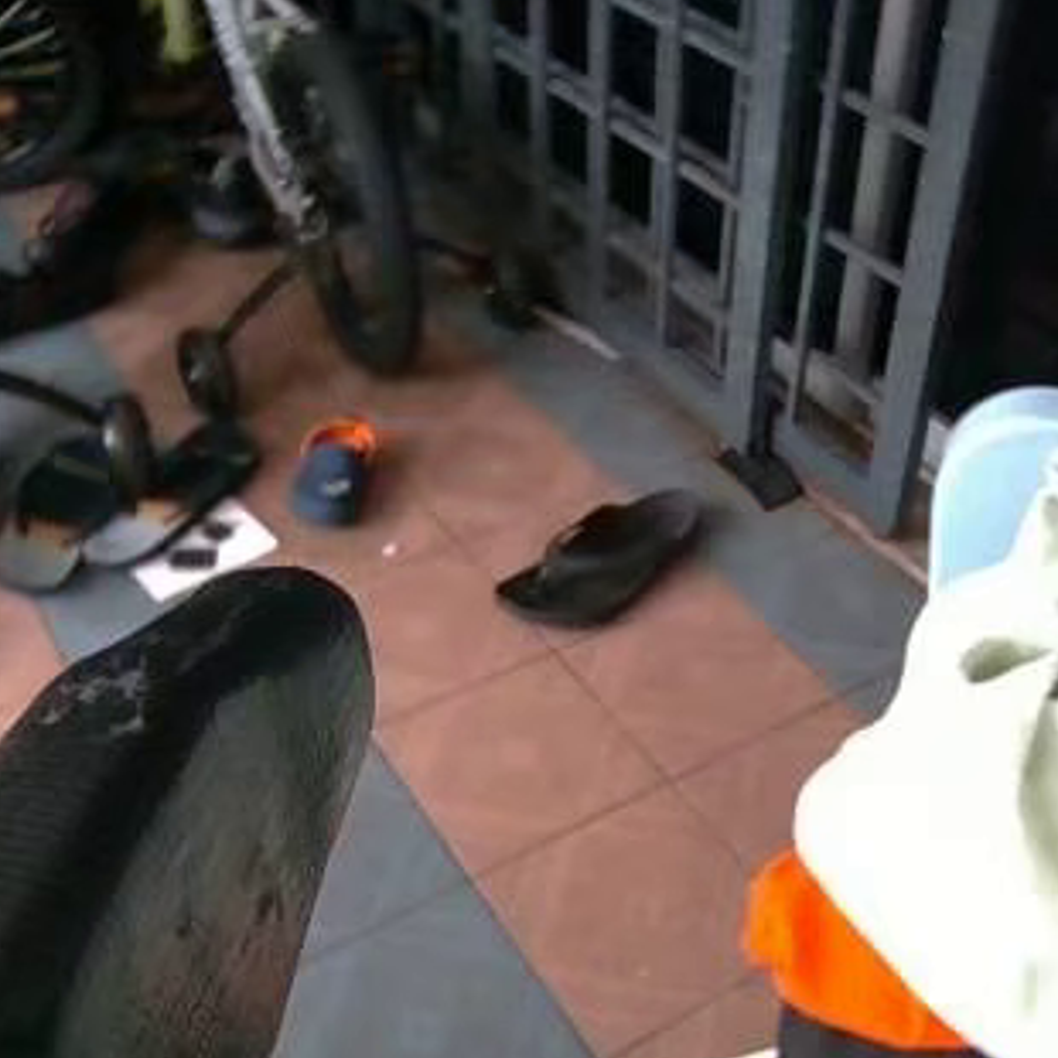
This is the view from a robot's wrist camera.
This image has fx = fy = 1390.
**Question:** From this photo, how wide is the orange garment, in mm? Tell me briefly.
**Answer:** To grasp the orange garment, the gripper must open about 23 millimetres.

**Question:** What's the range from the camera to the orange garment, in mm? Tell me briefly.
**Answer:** The orange garment has a depth from the camera of 336 millimetres.

